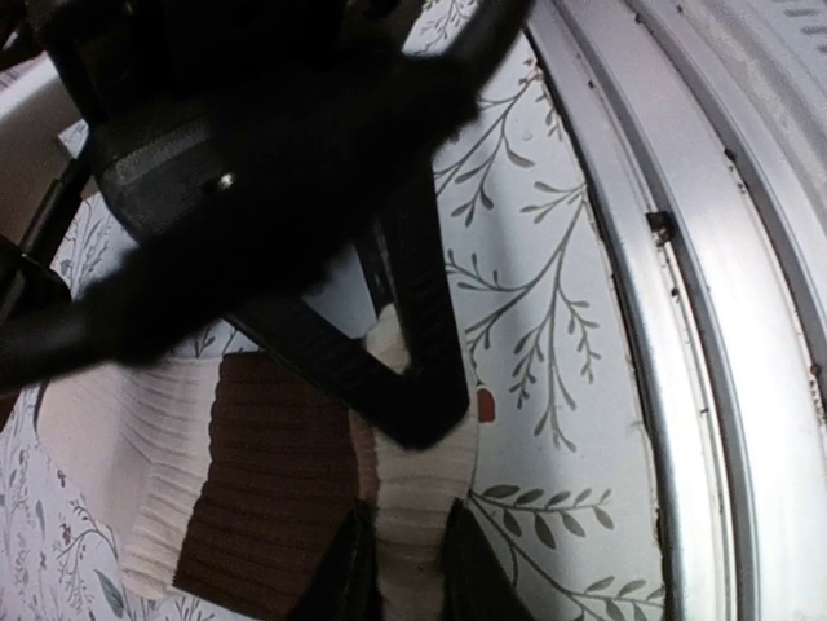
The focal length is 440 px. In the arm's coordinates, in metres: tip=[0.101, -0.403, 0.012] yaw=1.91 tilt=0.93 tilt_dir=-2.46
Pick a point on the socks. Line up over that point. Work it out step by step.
Socks: pixel (414, 518)
Going straight down, the gripper lands at: (411, 527)
Error right in the image ≈ 0.005 m
Error up in the image ≈ 0.003 m
Image right, in the arm's axes = (cos(yaw), sin(yaw)) = (cos(1.91), sin(1.91)) = (-0.333, 0.943)
Image up, in the arm's axes = (-sin(yaw), cos(yaw)) = (-0.943, -0.333)
Move = error right · image right + error up · image up = 0.005 · (-0.333, 0.943) + 0.003 · (-0.943, -0.333) = (-0.004, 0.004) m
New position = tip + move = (0.101, -0.403) + (-0.004, 0.004) = (0.097, -0.399) m
Distance to move = √((-0.004)² + 0.004²) = 0.006 m
Lined up already (within 0.02 m)? 0.006 < 0.02, so yes
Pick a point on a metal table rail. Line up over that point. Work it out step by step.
Metal table rail: pixel (698, 324)
Going straight down, the gripper lands at: (411, 527)
Error right in the image ≈ 0.071 m
Error up in the image ≈ 0.042 m
Image right, in the arm's axes = (cos(yaw), sin(yaw)) = (cos(1.91), sin(1.91)) = (-0.333, 0.943)
Image up, in the arm's axes = (-sin(yaw), cos(yaw)) = (-0.943, -0.333)
Move = error right · image right + error up · image up = 0.071 · (-0.333, 0.943) + 0.042 · (-0.943, -0.333) = (-0.063, 0.053) m
New position = tip + move = (0.101, -0.403) + (-0.063, 0.053) = (0.038, -0.350) m
Distance to move = √((-0.063)² + 0.053²) = 0.082 m
Lined up already (within 0.02 m)? 0.082 ≥ 0.02, so no
